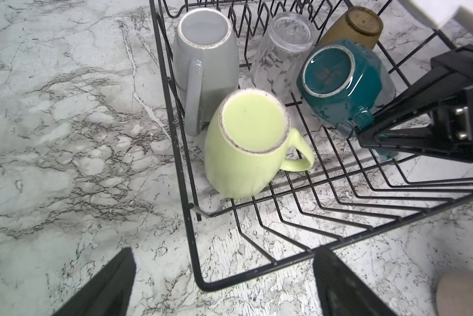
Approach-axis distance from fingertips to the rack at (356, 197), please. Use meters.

I'd say 0.146 m.

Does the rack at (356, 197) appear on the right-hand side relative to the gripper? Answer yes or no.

yes

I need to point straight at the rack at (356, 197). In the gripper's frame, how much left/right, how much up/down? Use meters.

The alignment correction needed for the rack at (356, 197) in the end effector's frame is 0.175 m to the right and 0.098 m down.

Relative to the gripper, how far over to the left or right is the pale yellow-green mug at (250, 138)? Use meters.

That's 0.023 m to the right.

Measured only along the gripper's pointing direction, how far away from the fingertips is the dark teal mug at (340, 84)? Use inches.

The dark teal mug at (340, 84): 5.0 in.

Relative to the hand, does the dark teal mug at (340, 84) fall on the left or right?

Right, I think.

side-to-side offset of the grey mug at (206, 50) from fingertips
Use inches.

Maybe 0.5 in to the left.

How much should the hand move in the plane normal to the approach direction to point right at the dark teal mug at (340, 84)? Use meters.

Go 0.107 m to the right and 0.042 m up.

